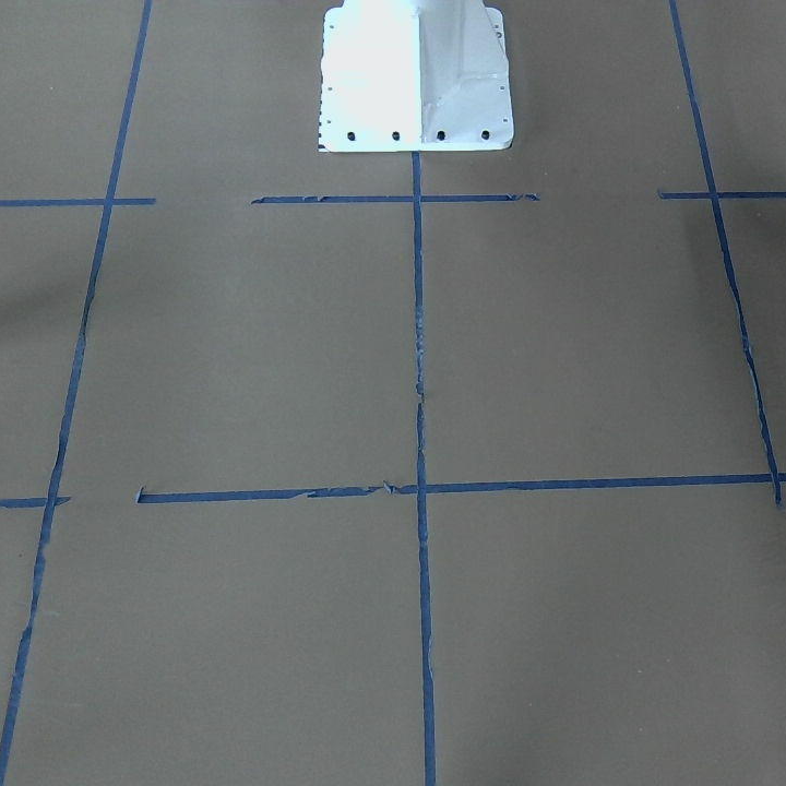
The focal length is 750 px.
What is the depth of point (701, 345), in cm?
92.4
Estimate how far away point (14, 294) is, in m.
0.92
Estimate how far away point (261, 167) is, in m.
1.01
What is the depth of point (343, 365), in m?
0.89
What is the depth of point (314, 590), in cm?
78.5
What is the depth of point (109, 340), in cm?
89.3
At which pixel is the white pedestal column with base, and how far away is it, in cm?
(396, 75), 100.0 cm
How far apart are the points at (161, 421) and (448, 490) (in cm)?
33.5
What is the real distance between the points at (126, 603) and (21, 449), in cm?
22.1
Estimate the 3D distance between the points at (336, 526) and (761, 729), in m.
0.48
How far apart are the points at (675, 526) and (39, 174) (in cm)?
91.6
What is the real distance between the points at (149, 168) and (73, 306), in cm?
21.8
